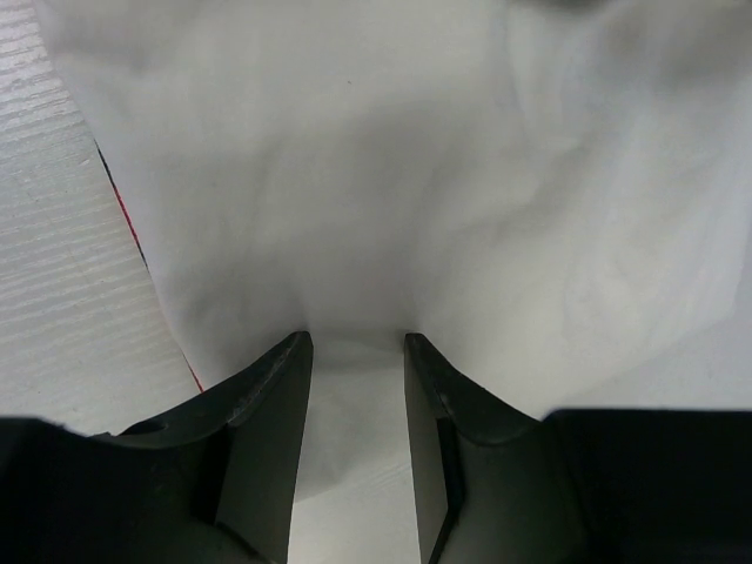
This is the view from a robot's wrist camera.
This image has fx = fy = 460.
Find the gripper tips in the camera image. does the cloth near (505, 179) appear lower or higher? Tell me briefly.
In the camera image, the cloth near (505, 179) appears higher than the gripper tips.
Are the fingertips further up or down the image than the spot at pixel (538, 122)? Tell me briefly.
In the image, the fingertips appear further down.
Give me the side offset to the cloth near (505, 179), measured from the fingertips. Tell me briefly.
4.9 centimeters to the right, roughly.
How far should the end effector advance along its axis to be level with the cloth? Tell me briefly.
Close to 4.0 centimeters.
